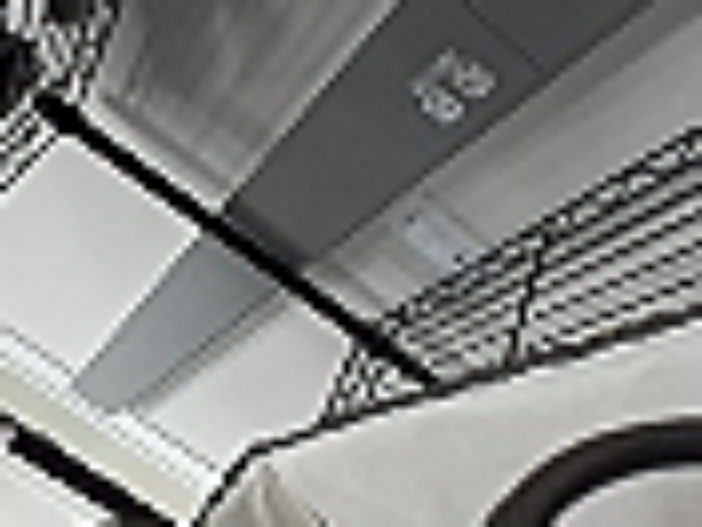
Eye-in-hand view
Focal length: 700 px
Relative to the camera, the point at [51, 315] is deeper than the point at [227, 275] by 39.9 centimetres.
The segment joining the point at [227, 275] and the point at [418, 347] has a length of 27.3 centimetres.
A straight line from the point at [275, 395] to the point at [179, 123] would be 58.1 centimetres long.
From the look of it, the point at [179, 123] is 80.3 centimetres from the camera.
Measured in 3D, the distance from the point at [51, 315] to the point at [698, 19] is 120.8 centimetres.
